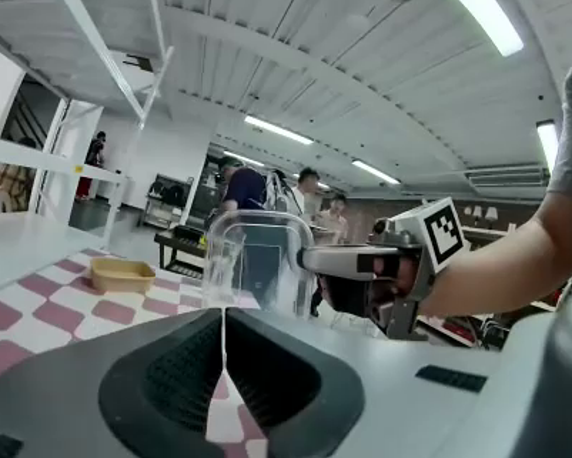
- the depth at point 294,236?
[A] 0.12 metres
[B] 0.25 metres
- [B] 0.25 metres
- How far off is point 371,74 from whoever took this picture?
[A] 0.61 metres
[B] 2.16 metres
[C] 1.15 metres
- [B] 2.16 metres
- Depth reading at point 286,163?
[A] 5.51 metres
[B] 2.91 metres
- [A] 5.51 metres
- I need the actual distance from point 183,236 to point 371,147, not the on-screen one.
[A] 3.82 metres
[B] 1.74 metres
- [A] 3.82 metres
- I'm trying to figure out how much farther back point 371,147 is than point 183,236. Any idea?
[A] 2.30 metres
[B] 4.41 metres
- [A] 2.30 metres
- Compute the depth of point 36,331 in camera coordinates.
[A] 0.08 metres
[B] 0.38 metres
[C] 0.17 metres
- [C] 0.17 metres
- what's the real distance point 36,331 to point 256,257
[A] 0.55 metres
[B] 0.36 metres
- [B] 0.36 metres
